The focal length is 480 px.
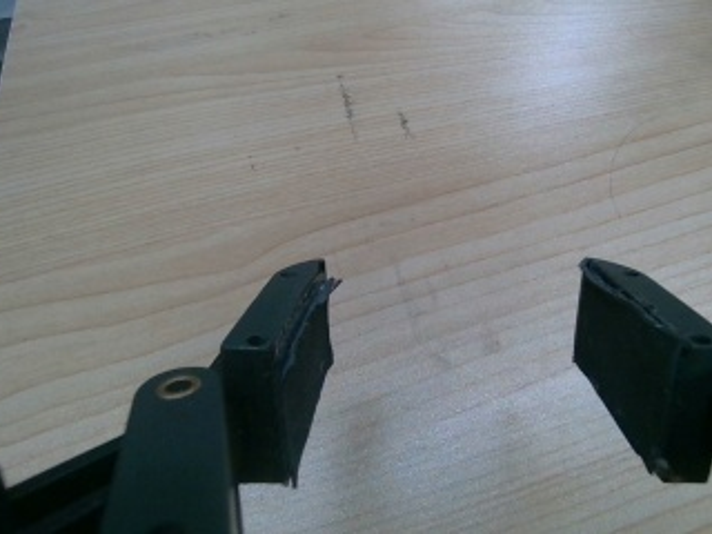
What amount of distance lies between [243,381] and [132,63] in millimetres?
219

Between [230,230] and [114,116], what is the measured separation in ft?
0.29

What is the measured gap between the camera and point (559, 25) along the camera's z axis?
0.22m

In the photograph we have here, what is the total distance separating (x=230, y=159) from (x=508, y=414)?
14.2 cm

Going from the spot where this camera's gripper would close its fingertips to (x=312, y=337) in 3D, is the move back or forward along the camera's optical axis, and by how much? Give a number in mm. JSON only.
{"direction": "back", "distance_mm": 23}

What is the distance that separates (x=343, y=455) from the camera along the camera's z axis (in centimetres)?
13.4

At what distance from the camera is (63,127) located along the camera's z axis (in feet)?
0.72

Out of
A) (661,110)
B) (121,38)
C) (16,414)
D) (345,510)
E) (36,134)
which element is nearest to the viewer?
(345,510)

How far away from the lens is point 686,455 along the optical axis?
2.76 inches

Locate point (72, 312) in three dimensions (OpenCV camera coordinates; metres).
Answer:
(-0.094, 0.015, 0.169)

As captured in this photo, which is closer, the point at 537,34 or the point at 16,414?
the point at 16,414

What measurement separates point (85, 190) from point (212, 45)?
9.4cm

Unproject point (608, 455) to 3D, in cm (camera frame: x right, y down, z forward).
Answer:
(6.9, 5.1, 12.5)

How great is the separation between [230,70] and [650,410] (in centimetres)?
21.9

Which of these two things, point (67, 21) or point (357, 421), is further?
point (67, 21)

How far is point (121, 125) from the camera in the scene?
21.5cm

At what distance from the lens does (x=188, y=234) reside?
181 mm

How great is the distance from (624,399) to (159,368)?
0.430 ft

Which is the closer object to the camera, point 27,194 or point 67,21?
point 27,194

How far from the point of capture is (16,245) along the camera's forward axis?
0.613ft

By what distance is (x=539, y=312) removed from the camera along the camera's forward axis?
0.15 m

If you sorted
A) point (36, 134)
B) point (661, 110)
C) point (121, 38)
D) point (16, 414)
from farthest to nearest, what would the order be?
point (121, 38)
point (36, 134)
point (661, 110)
point (16, 414)

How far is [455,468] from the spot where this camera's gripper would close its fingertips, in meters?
0.05

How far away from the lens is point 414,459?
0.13m

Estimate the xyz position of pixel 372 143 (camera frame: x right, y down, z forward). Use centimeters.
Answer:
(0.7, -5.0, 19.5)

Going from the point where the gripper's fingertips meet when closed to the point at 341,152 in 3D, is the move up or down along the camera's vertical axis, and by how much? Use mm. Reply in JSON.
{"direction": "up", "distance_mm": 53}

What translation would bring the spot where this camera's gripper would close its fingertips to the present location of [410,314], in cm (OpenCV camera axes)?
(-0.3, 0.8, 4.2)
